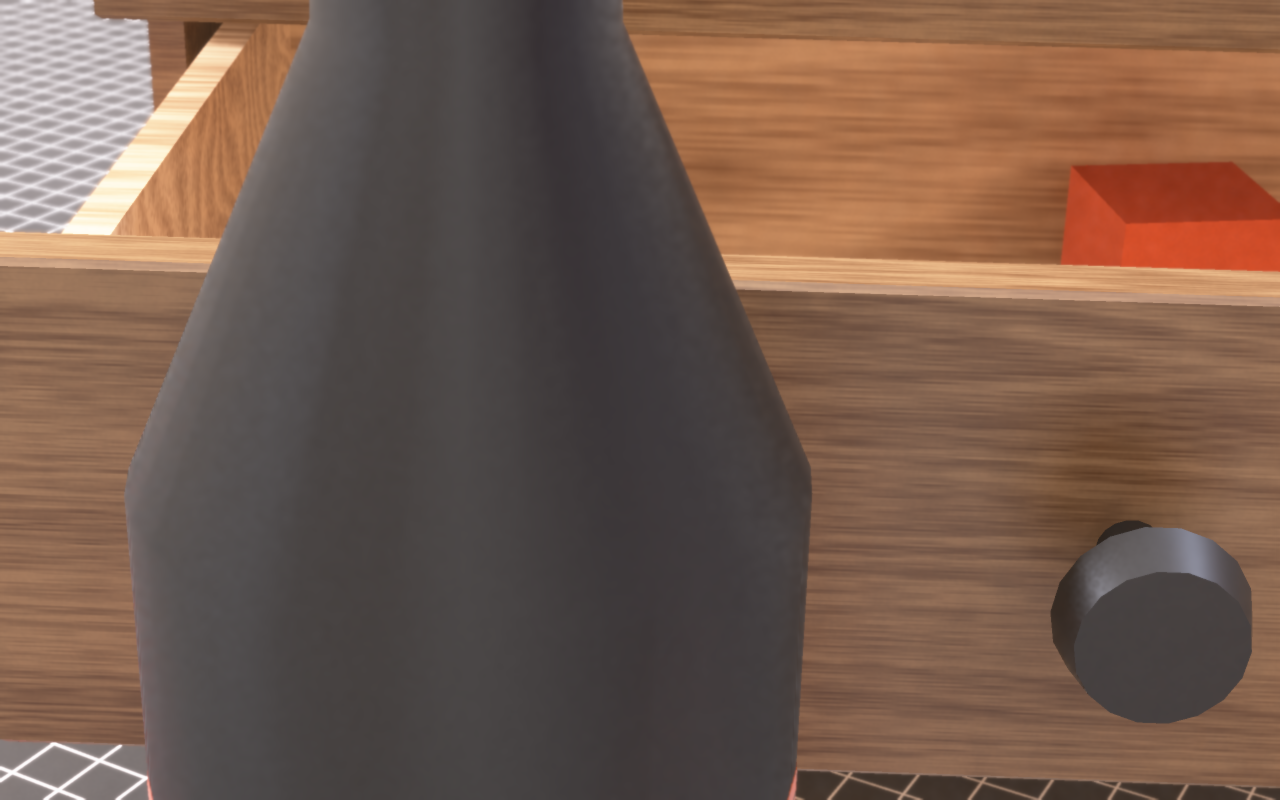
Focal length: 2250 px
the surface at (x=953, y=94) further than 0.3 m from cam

yes

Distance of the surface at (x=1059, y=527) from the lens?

about 0.329 m

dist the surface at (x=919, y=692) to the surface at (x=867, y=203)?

about 0.215 m

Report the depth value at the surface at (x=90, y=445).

about 0.329 m

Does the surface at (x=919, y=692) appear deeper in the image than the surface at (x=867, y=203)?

no

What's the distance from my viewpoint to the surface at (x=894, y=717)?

about 0.344 m

